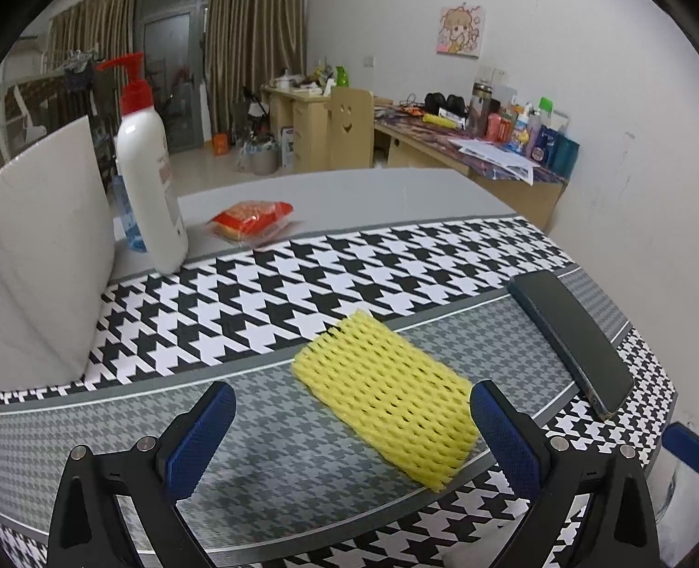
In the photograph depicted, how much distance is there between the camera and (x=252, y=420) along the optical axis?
0.14m

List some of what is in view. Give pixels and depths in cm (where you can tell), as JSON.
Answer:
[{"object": "white foam block", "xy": [36, 265]}, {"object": "dark phone", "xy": [576, 339], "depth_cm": 18.6}, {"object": "red snack packet", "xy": [251, 219], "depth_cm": 25.2}, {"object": "yellow foam net sleeve", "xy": [387, 397]}, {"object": "white pump bottle", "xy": [149, 182], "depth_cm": 16.7}]

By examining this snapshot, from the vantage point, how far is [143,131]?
0.14 metres

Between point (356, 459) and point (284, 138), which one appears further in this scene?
point (284, 138)

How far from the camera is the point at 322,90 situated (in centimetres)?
152.7

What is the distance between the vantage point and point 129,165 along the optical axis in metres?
0.15

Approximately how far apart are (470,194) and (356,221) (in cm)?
22.2

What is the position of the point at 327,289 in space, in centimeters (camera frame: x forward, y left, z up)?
(22.4, 1.7, -0.4)

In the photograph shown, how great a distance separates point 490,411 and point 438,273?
178 mm

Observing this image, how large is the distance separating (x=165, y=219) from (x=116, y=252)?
0.12m

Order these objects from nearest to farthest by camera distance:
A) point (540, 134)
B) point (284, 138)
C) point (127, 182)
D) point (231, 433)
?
point (231, 433) → point (127, 182) → point (540, 134) → point (284, 138)

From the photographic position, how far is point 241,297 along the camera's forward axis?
21.1 centimetres

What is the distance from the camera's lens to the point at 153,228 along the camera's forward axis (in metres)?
0.19

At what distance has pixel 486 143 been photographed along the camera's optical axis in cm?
78.5

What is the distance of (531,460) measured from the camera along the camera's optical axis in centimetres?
5.5

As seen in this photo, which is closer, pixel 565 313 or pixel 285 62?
pixel 565 313

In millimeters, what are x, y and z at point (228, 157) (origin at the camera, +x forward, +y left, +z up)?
(2625, 1282, 1361)

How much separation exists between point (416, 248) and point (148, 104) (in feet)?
0.91
